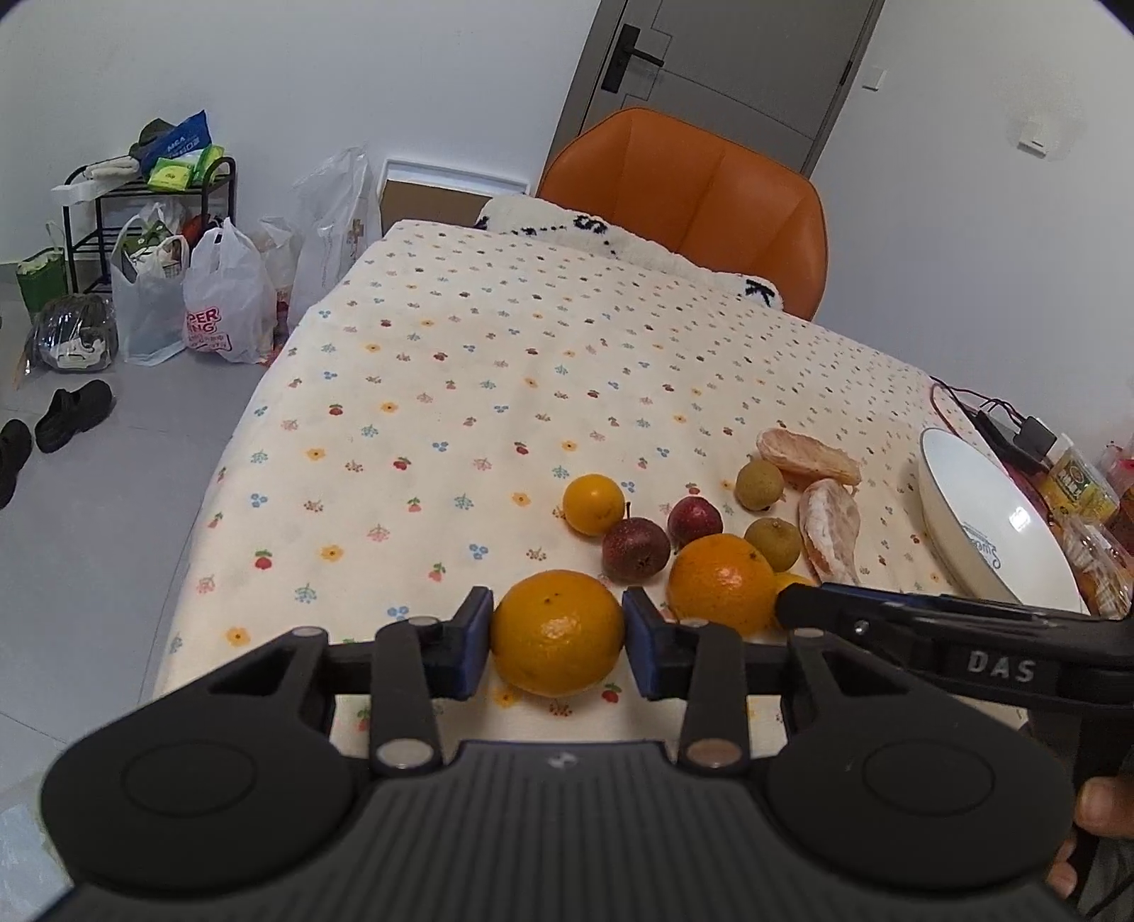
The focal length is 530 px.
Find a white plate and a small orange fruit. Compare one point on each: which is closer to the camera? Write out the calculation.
White plate: at (998, 545), depth ≈ 32.5 cm
Small orange fruit: at (592, 497), depth ≈ 20.8 cm
Compare the depths: 20.8 < 32.5
Closer to the camera: small orange fruit
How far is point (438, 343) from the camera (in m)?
0.289
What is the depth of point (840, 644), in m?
0.090
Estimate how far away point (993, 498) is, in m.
0.352
